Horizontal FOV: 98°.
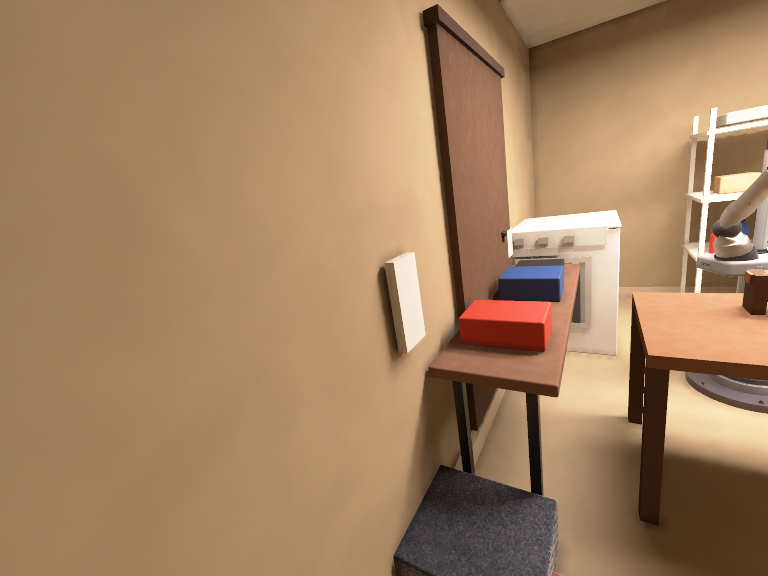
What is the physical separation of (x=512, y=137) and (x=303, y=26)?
2.394 m

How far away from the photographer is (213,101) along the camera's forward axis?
61.7cm

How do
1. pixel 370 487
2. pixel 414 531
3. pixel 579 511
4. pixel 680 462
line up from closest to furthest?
1. pixel 370 487
2. pixel 414 531
3. pixel 579 511
4. pixel 680 462

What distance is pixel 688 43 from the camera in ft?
9.133

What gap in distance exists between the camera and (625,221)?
336.6 centimetres

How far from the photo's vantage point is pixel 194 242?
23.23 inches

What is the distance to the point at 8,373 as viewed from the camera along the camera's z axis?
0.405 m

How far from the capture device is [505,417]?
81.95 inches

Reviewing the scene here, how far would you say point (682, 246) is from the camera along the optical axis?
3070 millimetres

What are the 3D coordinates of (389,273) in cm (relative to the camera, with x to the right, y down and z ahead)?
(1.8, -4.7, 108.9)

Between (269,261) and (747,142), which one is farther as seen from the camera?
(747,142)

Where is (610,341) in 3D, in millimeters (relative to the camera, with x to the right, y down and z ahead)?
(1700, 402, 2520)

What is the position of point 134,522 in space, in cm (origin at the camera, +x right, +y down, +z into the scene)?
(-38.4, 36.1, 51.6)

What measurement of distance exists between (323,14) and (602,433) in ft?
7.354

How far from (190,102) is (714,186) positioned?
3.723m

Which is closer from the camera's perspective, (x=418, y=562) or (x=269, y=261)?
(x=269, y=261)

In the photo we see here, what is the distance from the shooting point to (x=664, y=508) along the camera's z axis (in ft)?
4.595

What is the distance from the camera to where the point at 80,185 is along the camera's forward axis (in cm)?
46.0

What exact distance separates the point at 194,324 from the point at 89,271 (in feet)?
0.555

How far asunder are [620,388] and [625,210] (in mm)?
2036

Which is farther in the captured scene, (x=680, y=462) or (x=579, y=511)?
(x=680, y=462)

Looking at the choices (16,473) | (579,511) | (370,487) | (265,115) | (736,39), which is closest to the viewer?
(16,473)

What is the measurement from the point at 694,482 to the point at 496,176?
5.986ft
